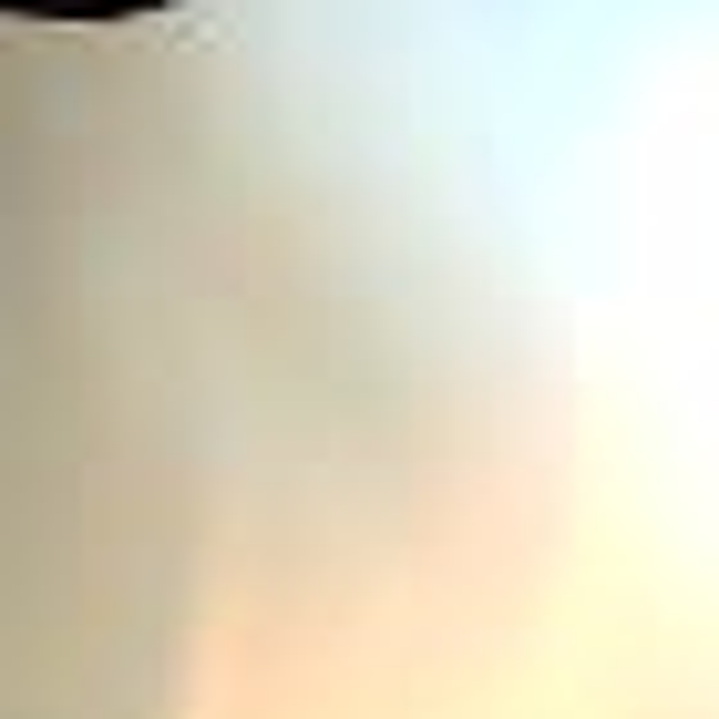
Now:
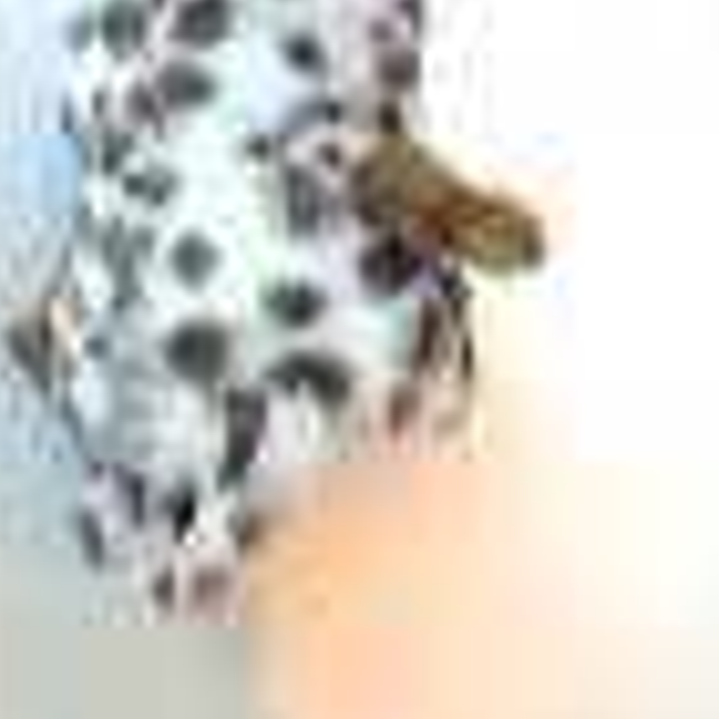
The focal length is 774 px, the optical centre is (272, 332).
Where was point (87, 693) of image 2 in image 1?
out of view
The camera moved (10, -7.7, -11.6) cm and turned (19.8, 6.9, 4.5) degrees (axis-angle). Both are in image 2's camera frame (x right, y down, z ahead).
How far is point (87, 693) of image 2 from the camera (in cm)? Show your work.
In image 1: out of view, so can't triangulate
Depth by eye: about 20.2 cm
